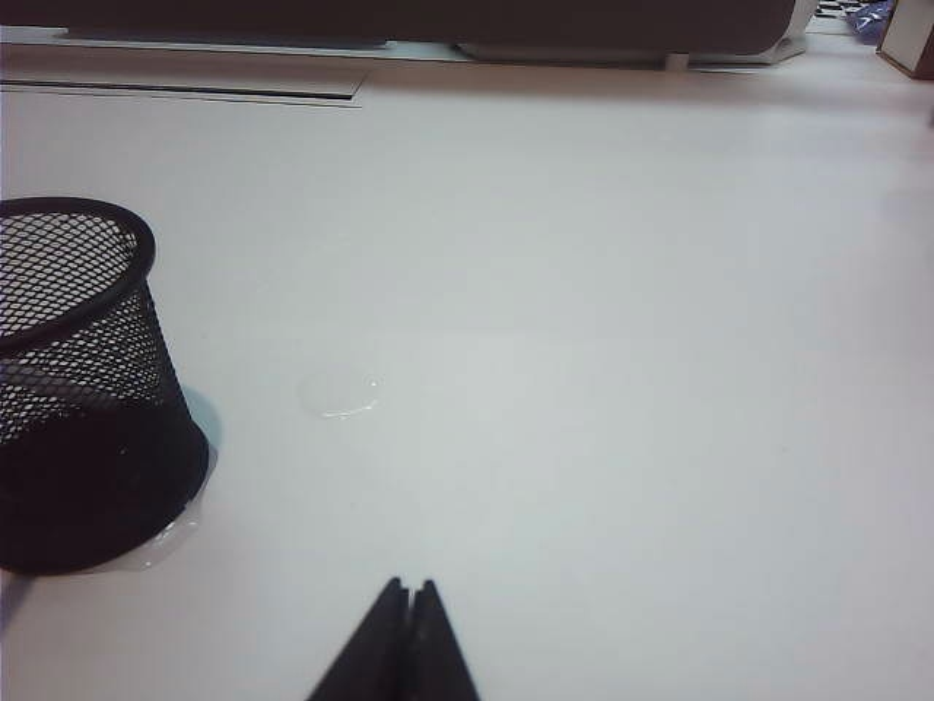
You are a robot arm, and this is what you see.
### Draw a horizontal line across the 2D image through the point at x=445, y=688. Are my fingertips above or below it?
above

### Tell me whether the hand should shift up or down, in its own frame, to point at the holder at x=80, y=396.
down

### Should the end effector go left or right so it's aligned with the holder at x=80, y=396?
left

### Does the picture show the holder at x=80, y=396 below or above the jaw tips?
above

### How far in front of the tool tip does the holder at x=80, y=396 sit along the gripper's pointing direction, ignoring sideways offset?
10.4 centimeters

